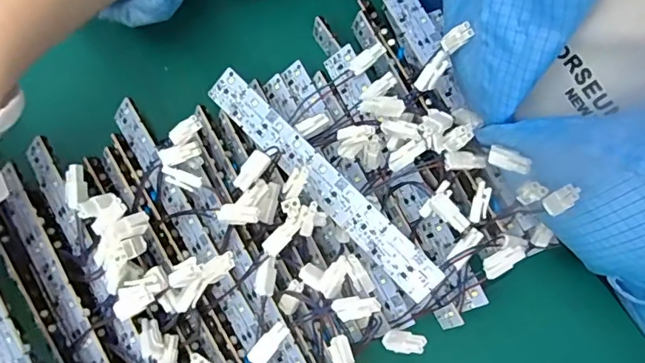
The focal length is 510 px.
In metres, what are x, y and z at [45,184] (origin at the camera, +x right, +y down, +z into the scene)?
(-0.174, 0.002, 0.321)

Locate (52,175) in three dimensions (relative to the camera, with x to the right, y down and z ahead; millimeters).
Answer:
(-163, -4, 310)

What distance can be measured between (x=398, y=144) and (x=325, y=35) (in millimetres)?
109

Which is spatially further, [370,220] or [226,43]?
[226,43]

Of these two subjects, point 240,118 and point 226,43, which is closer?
point 240,118

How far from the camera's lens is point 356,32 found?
370mm

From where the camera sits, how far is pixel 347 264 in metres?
0.285

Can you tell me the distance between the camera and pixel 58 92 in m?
0.349

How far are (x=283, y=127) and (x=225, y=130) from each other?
5.0 cm

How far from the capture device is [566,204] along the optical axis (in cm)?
25.5

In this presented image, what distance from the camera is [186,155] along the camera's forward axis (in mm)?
307

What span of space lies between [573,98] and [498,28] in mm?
51

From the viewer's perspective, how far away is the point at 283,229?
300 mm

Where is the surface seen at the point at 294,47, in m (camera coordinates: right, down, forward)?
(-0.023, -0.108, 0.415)

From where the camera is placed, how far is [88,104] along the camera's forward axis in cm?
36.2

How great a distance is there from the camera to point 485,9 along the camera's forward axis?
9.67 inches

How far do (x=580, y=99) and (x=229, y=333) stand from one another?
243mm

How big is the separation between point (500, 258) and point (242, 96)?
0.192 meters

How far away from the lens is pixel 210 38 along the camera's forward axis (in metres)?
0.394

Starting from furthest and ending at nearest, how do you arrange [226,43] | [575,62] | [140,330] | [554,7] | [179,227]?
[226,43], [179,227], [140,330], [575,62], [554,7]

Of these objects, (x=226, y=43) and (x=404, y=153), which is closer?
(x=404, y=153)

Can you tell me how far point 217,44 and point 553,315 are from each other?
37.5 centimetres

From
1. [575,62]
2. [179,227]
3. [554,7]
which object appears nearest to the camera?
[554,7]
